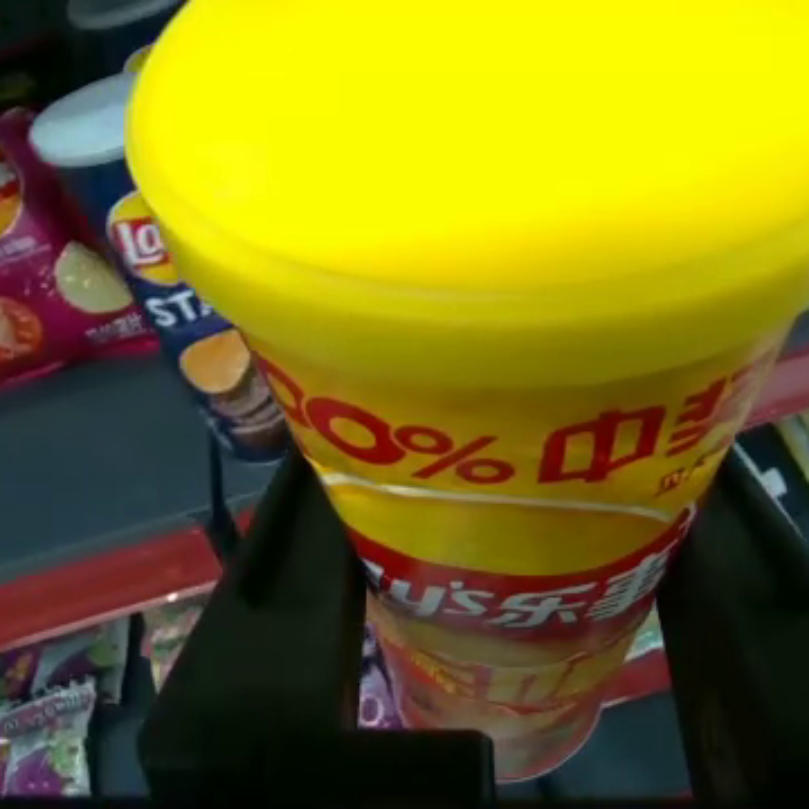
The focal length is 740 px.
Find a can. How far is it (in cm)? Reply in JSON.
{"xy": [75, 135], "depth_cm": 28.4}
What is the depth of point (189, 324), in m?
0.351
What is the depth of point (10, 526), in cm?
43.4
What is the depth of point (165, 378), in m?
0.506
